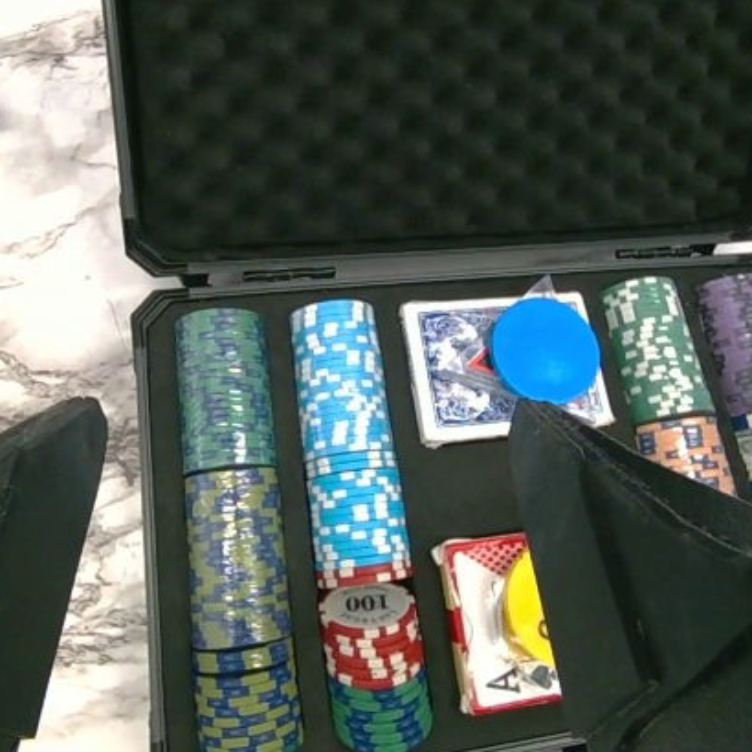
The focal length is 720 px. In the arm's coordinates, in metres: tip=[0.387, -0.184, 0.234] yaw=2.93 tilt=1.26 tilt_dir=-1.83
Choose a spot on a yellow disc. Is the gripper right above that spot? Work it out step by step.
Yellow disc: at (525, 624)
Where the gripper would land: (264, 511)
Gap right in the image ≈ 0.102 m
Gap up in the image ≈ -0.042 m
Image right, in the arm's axes = (cos(yaw), sin(yaw)) = (cos(2.93), sin(2.93)) = (-0.978, 0.210)
Image up, in the arm's axes = (-sin(yaw), cos(yaw)) = (-0.210, -0.978)
Move = gap right × image right + gap up × image up = 0.102 × (-0.978, 0.210) + (-0.042) × (-0.210, -0.978) = (-0.091, 0.062) m
Target = tip + move = (0.387, -0.184) + (-0.091, 0.062) = (0.296, -0.122) m
Distance to move = √((-0.091)² + 0.062²) = 0.110 m
Lined up (within 0.02 m)? 0.110 ≥ 0.02, so no
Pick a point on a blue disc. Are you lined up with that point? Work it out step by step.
Blue disc: at (545, 353)
Where the gripper would land: (264, 511)
Gap right in the image ≈ 0.120 m
Gap up in the image ≈ 0.069 m
Image right, in the arm's axes = (cos(yaw), sin(yaw)) = (cos(2.93), sin(2.93)) = (-0.978, 0.210)
Image up, in the arm's axes = (-sin(yaw), cos(yaw)) = (-0.210, -0.978)
Move = gap right × image right + gap up × image up = 0.120 × (-0.978, 0.210) + 0.069 × (-0.210, -0.978) = (-0.132, -0.042) m
Target = tip + move = (0.387, -0.184) + (-0.132, -0.042) = (0.255, -0.226) m
Distance to move = √((-0.132)² + (-0.042)²) = 0.139 m
Lined up (within 0.02 m)? 0.139 ≥ 0.02, so no
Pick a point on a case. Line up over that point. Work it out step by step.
Case: at (395, 92)
Where the gripper would land: (264, 511)
Gap right in the image ≈ 0.053 m
Gap up in the image ≈ 0.191 m
Image right, in the arm's axes = (cos(yaw), sin(yaw)) = (cos(2.93), sin(2.93)) = (-0.978, 0.210)
Image up, in the arm's axes = (-sin(yaw), cos(yaw)) = (-0.210, -0.978)
Move = gap right × image right + gap up × image up = 0.053 × (-0.978, 0.210) + 0.191 × (-0.210, -0.978) = (-0.092, -0.176) m
Target = tip + move = (0.387, -0.184) + (-0.092, -0.176) = (0.295, -0.360) m
Distance to move = √((-0.092)² + (-0.176)²) = 0.199 m
Lined up already (within 0.02 m)? 0.199 ≥ 0.02, so no
